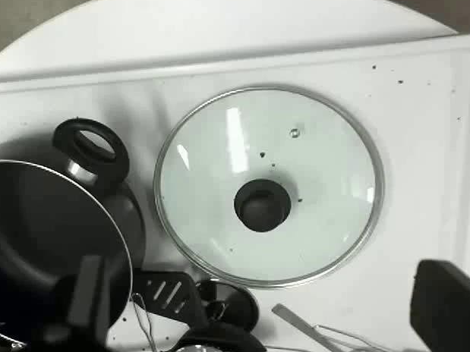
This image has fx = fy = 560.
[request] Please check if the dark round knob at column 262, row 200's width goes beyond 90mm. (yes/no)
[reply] no
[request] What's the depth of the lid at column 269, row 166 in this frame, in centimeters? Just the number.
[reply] 61.7
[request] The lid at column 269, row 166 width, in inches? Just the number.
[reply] 9.9
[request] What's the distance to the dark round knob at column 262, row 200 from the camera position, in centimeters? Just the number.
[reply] 58.1
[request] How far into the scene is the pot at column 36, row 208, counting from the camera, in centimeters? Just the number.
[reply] 71.9
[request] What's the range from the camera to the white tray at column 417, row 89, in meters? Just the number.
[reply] 0.547
